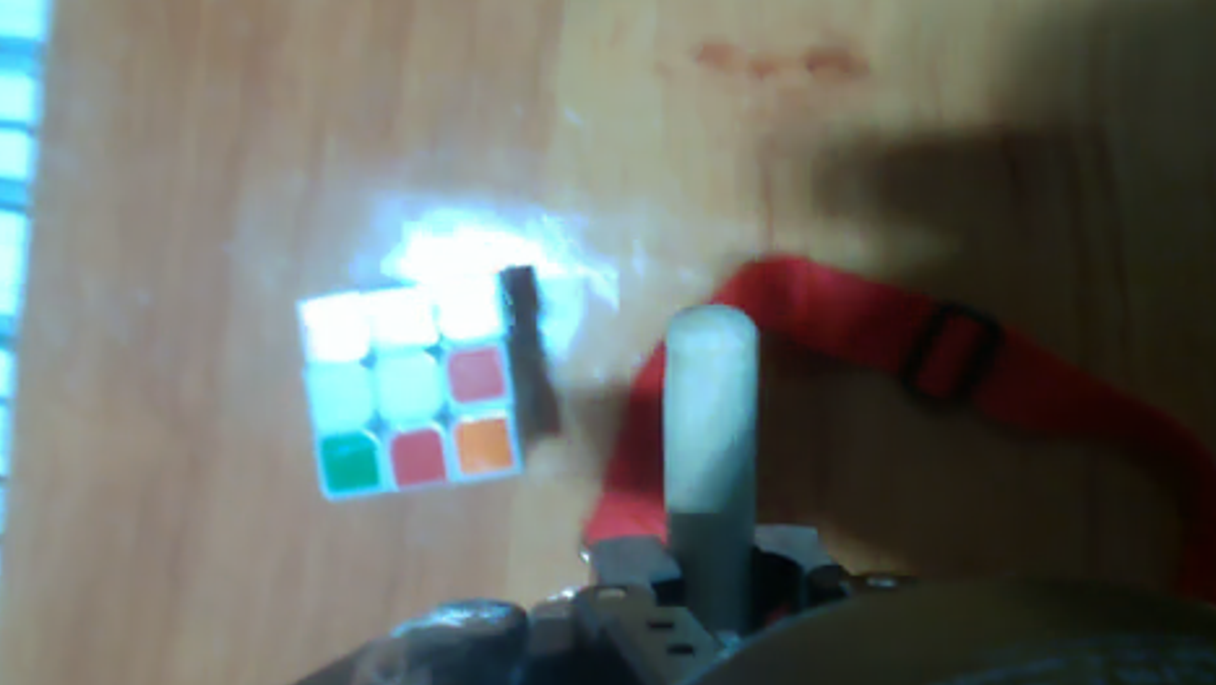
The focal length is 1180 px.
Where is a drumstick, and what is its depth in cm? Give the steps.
Pixel: (709, 438)
Opposite edges: (666, 466), (757, 468)
Span in pixels = sqrt((757 - 666)**2 + (468 - 466)**2) = 91 px
Real span ~ 1.3 cm
Depth = focal length * real span / span in pixels = 1180 * 1.3 / 91 = 16.9 cm
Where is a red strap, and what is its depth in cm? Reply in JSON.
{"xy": [1006, 391], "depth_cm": 34.4}
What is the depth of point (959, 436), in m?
0.352
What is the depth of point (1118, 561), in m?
0.349
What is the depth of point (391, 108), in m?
0.365
